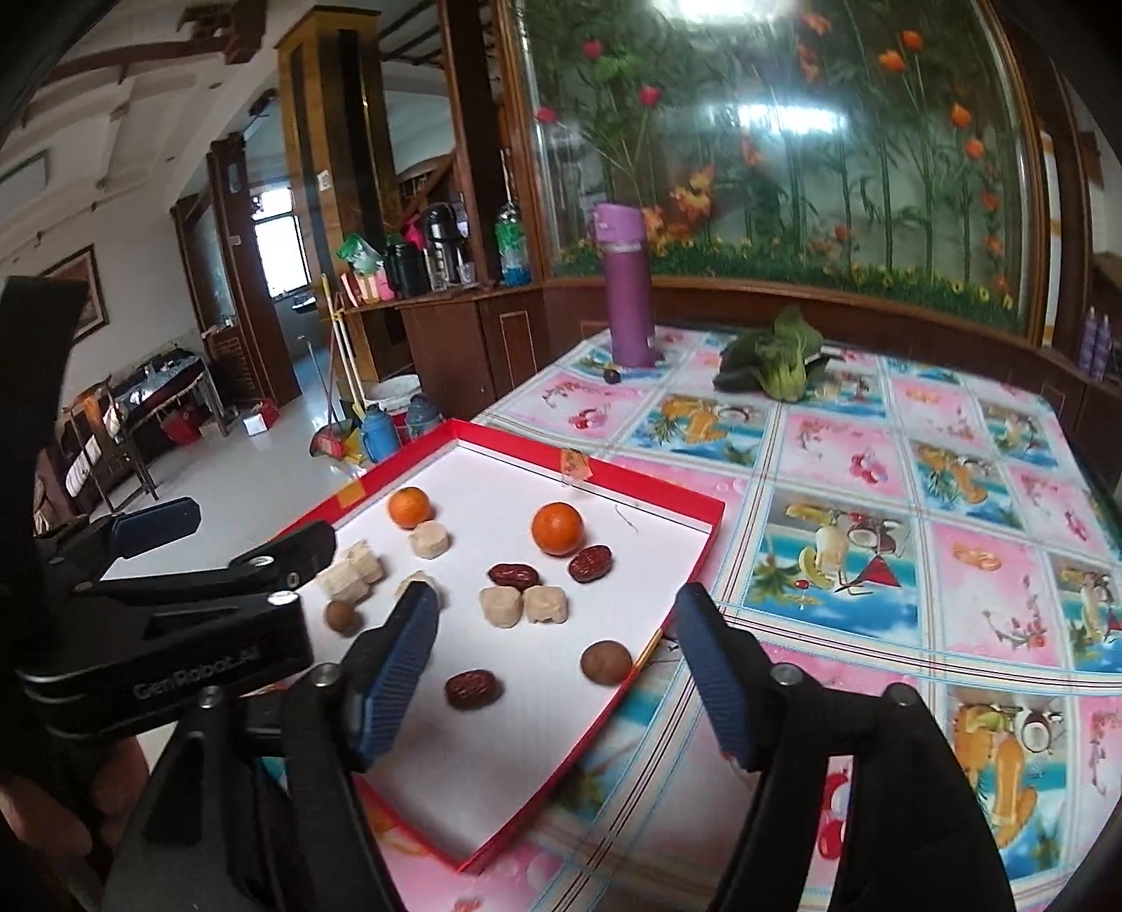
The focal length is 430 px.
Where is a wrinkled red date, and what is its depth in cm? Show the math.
Pixel: (590, 565)
Edge pixels: (570, 574), (611, 553)
Apparent span = sqrt((611 - 570)^2 + (574 - 553)^2) = 46 px
Actual span ≈ 2.8 cm
Depth = focal length * actual span / apparent span = 430 * 2.8 / 46 = 26.2 cm
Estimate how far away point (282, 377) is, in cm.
303.9
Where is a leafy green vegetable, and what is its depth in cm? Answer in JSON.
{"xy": [777, 359], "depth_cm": 40.8}
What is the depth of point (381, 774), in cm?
16.0
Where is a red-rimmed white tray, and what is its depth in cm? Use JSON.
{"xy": [461, 780], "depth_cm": 16.0}
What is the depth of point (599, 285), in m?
1.32
